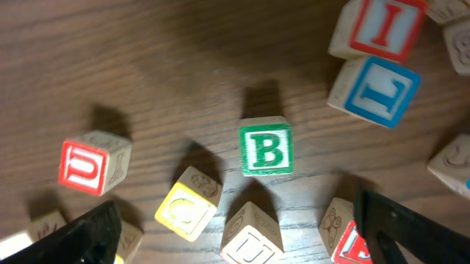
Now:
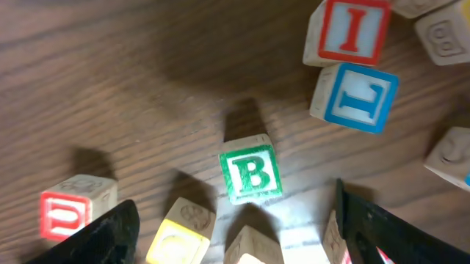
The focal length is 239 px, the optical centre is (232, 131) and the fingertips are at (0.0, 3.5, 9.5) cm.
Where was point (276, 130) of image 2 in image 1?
[293, 114]
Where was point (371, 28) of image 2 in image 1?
[404, 25]
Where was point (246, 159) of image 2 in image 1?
[263, 135]
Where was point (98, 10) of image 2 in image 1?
out of view
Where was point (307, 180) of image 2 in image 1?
[314, 166]
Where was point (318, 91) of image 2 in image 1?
[339, 81]
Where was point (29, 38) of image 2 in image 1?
out of view
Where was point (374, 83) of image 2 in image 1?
[397, 79]
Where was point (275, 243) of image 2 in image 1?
[274, 221]
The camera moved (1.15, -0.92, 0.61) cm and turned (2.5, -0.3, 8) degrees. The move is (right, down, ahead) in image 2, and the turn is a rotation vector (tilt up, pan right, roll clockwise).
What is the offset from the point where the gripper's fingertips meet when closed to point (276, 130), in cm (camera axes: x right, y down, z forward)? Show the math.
In image 1: (293, 114)
Lens distortion: small
Corrected for the turn = (293, 114) rotated by (-2.5, 0.3, -8) degrees = (292, 116)
Parallax in x = 292 − 276 = 16 px
Pixels from centre = 292 − 232 = 60 px
Depth = (focal length × move right − pixels from centre × move ahead) / parallax = (239 × 1.15 − 60 × 0.61) / 16 = (274.85 − 36.6) / 16 = 238.25 / 16 = 14.9 cm
Right of the camera = (x − centre x) × depth / focal length = (276 − 232) × 14.9 / 239 = 2.7 cm
Down from the camera = (y − centre y) × depth / focal length = (130 − 131) × 14.9 / 239 = -0.1 cm
From the fingertips = (right, down, depth) − fingertips = (2.7, -0.1, 14.9) − (0.0, 3.5, 9.5) = (2.7, -3.6, 5.4) cm
Between the fingers? no
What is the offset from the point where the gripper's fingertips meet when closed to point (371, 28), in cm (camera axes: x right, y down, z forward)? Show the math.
In image 1: (404, 25)
Lens distortion: small
Corrected for the turn = (404, 25) rotated by (-2.5, 0.3, -8) degrees = (387, 14)
Parallax in x = 387 − 371 = 16 px
Pixels from centre = 387 − 232 = 155 px
Depth = (focal length × move right − pixels from centre × move ahead) / parallax = (239 × 1.15 − 155 × 0.61) / 16 = (274.85 − 94.55) / 16 = 180.3 / 16 = 11.3 cm
Right of the camera = (x − centre x) × depth / focal length = (371 − 232) × 11.3 / 239 = 6.6 cm
Down from the camera = (y − centre y) × depth / focal length = (28 − 131) × 11.3 / 239 = -4.9 cm
From the fingertips = (right, down, depth) − fingertips = (6.6, -4.9, 11.3) − (0.0, 3.5, 9.5) = (6.6, -8.4, 1.8) cm
Between the fingers? no
